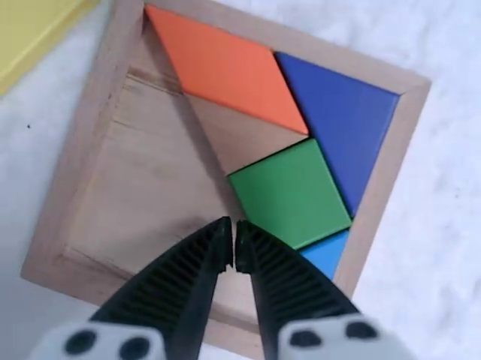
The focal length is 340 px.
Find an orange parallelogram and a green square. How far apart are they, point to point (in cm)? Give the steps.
Orange parallelogram: pixel (222, 63), depth ≈ 12.5 cm
Green square: pixel (289, 191), depth ≈ 12.6 cm
Gap across the image ≈ 5.3 cm
Depth gap = 12.6 - 12.5 = 0.1 cm
Total distance = sqrt(gap across the image^2 + depth gap^2) = sqrt(5.3^2 + 0.1^2) = 5.3 cm
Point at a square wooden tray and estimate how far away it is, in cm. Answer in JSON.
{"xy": [91, 143], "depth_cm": 13.1}
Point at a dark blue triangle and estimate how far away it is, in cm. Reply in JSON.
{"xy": [342, 121], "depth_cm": 12.5}
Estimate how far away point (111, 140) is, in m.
0.133
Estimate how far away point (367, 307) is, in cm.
13.7
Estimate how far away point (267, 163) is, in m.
0.126
